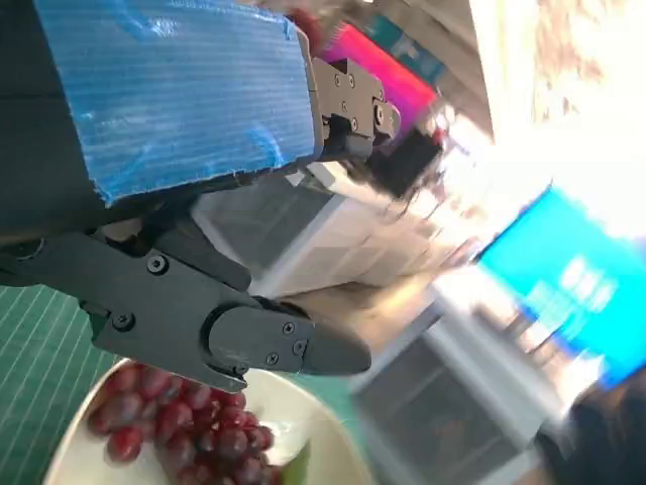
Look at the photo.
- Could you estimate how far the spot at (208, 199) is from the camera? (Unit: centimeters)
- The spot at (208, 199) sits about 216.2 centimeters away.
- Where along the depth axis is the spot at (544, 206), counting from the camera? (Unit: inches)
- Roughly 47.3 inches.
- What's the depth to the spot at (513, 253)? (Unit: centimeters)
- Its depth is about 124.3 centimeters.
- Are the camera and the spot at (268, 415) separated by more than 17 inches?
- No.
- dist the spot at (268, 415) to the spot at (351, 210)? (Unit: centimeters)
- Close to 156.5 centimeters.
